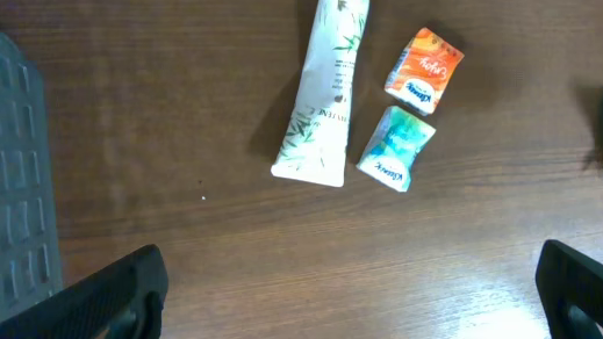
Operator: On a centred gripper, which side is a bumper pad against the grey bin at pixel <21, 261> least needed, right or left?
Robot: right
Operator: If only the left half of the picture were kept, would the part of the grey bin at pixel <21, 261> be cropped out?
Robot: no
